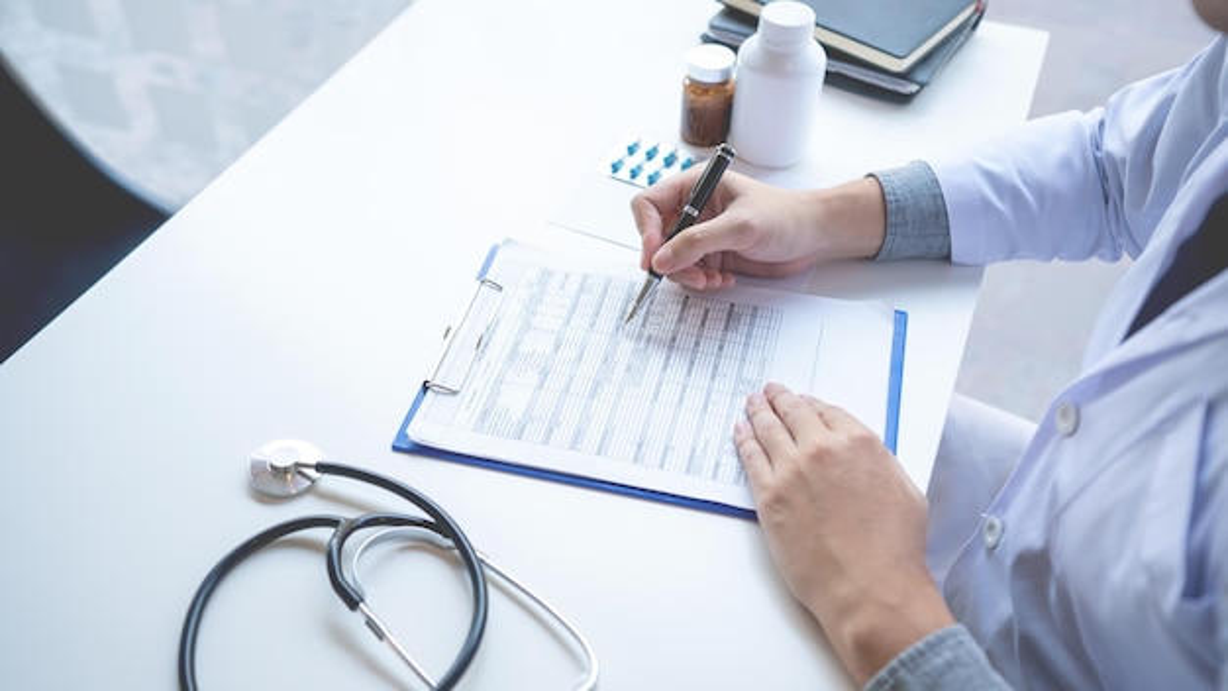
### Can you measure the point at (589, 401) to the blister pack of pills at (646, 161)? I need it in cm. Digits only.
27.8

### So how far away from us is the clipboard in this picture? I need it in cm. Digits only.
99.7

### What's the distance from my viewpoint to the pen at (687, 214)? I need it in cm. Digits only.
112.4

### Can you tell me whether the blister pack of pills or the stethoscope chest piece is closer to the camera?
stethoscope chest piece

